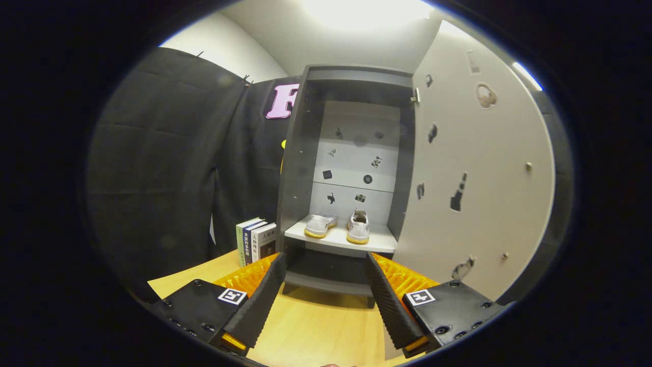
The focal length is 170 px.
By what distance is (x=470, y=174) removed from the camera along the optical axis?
16.4cm

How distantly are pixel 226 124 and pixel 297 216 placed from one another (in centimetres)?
75.0

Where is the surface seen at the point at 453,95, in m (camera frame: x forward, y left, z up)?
(0.176, -0.208, 0.185)

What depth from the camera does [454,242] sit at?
0.586 feet

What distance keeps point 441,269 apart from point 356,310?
420 millimetres

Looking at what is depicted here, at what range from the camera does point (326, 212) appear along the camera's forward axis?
699 mm

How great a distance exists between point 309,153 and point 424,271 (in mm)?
552

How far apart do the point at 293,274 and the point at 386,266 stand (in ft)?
1.581

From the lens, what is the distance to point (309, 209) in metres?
0.707

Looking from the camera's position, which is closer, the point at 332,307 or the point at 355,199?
the point at 332,307

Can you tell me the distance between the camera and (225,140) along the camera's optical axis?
0.776 metres

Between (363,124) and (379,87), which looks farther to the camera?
(363,124)

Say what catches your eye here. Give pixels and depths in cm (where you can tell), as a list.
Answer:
- white shelf (380,243): 44.2 cm
- shoe cabinet (298,168): 51.2 cm
- wooden tabletop (321,326)

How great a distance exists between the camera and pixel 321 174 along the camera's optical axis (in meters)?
0.700

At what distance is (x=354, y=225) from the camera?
454mm

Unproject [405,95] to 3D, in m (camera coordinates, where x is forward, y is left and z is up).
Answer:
(0.438, -0.257, 0.372)

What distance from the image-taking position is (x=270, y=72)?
2.985 ft

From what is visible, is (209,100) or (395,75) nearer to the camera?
(395,75)
